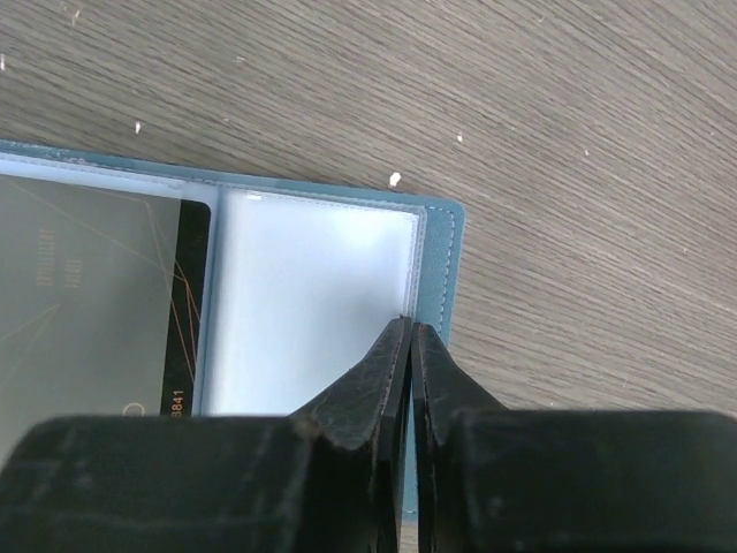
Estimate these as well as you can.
<question>Tell me which is farther from the gripper's fingertips, the grey card at (65, 322) or the empty pale pocket at (313, 300).</question>
<answer>The grey card</answer>
<question>Which horizontal direction does the teal cover at (442, 265) take toward the empty pale pocket at (313, 300) in this image, right or left?</question>
<answer>Left</answer>
